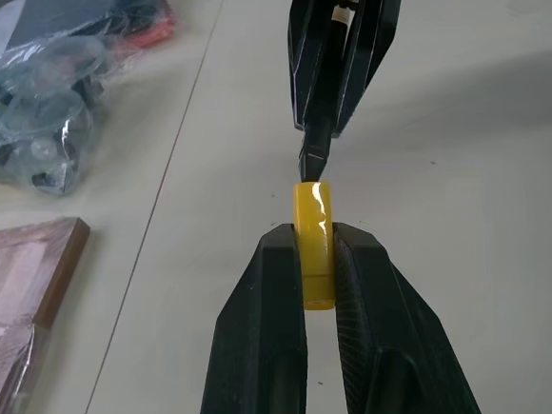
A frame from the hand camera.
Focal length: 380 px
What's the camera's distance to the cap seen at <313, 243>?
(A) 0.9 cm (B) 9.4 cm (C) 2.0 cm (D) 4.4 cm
B
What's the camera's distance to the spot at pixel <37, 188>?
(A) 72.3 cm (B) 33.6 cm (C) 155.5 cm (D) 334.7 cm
B
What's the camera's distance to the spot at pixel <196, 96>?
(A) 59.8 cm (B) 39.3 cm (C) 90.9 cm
B
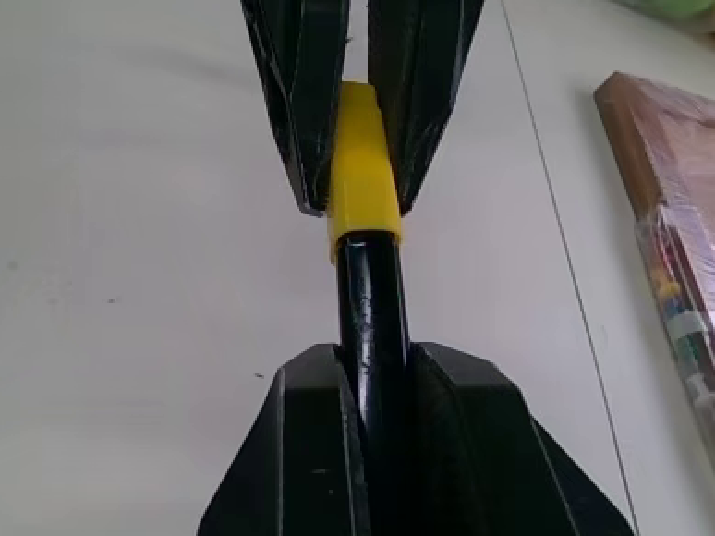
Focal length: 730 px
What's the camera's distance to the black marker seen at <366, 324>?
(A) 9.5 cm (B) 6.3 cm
A
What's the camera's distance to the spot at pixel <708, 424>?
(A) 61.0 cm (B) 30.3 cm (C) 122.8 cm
B
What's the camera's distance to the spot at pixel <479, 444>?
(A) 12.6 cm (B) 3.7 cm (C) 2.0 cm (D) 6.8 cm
D
